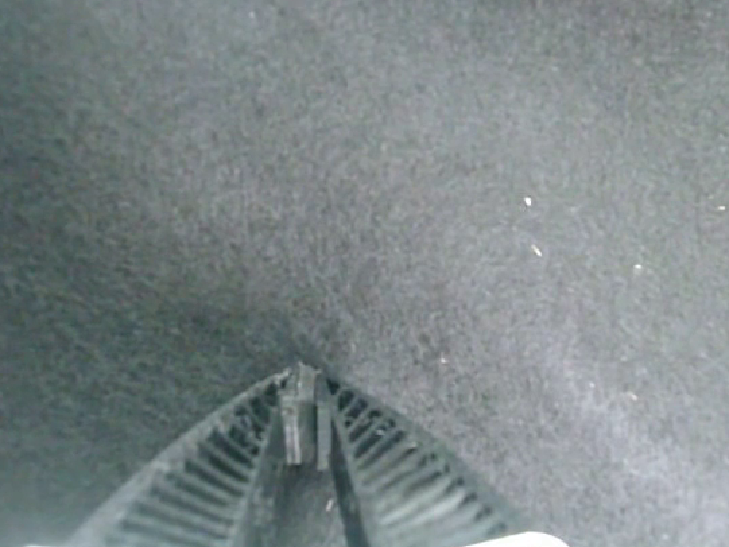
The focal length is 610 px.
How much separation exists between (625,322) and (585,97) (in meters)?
0.051

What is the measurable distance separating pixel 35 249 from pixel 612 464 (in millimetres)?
126

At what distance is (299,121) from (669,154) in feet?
0.272

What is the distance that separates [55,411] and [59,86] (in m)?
0.061

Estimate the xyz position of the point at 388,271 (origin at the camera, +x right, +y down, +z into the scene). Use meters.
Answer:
(0.005, 0.000, 0.130)

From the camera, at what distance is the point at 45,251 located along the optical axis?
0.375 feet

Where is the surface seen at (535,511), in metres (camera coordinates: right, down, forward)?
(0.037, 0.051, 0.133)

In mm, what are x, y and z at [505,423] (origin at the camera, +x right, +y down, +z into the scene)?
(30, 32, 132)

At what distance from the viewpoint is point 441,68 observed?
0.134m

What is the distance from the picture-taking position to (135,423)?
0.113 meters

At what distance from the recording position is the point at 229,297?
119 mm

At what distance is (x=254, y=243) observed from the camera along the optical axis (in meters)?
0.118

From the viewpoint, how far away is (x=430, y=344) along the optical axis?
0.131 m

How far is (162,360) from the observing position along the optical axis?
116 millimetres

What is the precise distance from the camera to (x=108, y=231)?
0.382ft

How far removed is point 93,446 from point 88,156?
0.178ft

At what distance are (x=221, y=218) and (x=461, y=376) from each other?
0.197 ft

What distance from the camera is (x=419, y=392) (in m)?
0.125
